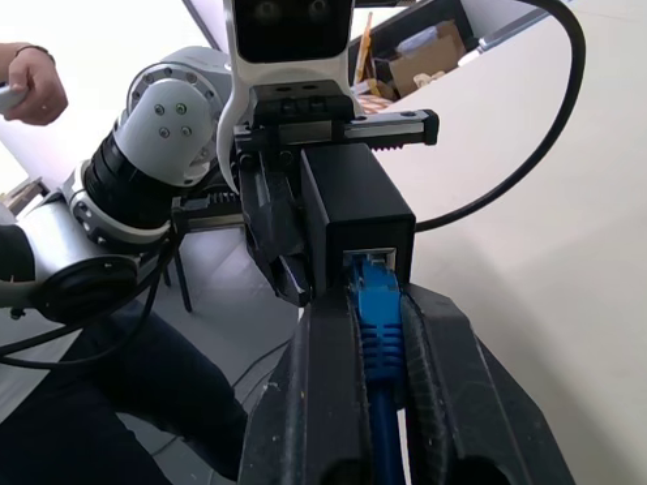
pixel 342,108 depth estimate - 172 mm
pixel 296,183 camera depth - 159 mm
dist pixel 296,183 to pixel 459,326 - 92 mm
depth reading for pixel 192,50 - 259 mm
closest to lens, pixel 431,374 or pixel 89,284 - pixel 431,374
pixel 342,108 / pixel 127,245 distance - 186 mm
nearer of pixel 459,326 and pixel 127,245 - pixel 459,326
